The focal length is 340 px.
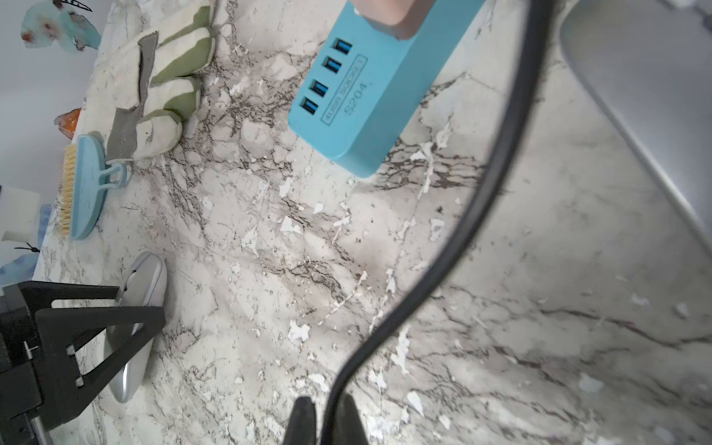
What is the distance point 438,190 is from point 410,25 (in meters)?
0.07

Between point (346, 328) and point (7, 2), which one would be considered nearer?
point (346, 328)

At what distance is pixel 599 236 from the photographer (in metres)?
0.14

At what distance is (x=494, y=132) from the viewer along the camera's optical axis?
0.516 feet

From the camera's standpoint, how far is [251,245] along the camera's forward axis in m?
0.22

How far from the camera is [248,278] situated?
0.722 feet

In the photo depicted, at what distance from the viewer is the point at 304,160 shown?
21.0cm

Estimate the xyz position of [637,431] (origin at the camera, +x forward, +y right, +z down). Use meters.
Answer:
(0.122, 0.090, 0.063)

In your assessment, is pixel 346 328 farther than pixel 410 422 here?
Yes

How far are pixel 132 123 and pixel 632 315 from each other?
1.326 ft

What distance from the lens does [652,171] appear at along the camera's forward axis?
0.12 m

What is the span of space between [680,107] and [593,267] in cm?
5.3

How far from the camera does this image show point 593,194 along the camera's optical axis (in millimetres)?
137

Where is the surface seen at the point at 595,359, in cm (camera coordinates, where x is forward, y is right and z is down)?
(13.0, 8.2, 4.5)

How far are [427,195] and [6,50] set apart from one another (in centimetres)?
59.5

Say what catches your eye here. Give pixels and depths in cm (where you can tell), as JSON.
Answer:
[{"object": "limp cable", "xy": [502, 159]}, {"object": "blue USB hub", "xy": [394, 92], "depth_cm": 15.7}]

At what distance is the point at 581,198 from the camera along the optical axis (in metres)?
0.14

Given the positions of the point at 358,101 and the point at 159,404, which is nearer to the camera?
the point at 358,101
